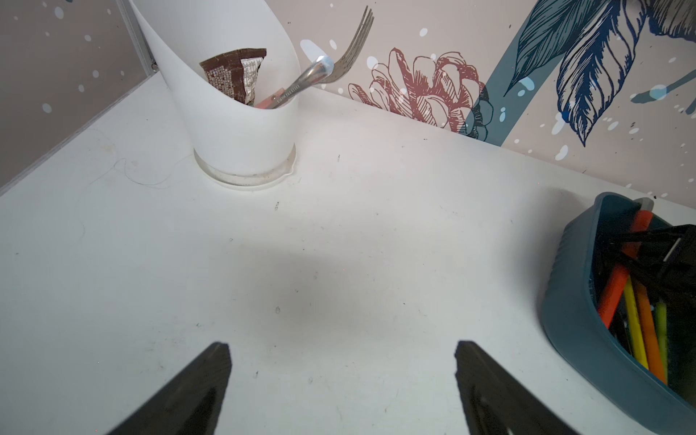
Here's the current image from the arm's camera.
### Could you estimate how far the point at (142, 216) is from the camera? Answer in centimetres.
approximately 24.6 cm

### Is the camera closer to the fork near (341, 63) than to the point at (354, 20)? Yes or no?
yes

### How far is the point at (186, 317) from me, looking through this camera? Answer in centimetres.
approximately 20.6 cm

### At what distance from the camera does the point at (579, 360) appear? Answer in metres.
approximately 0.237 m

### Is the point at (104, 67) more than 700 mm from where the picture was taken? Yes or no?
no

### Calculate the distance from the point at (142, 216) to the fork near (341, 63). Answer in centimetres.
approximately 24.2 cm

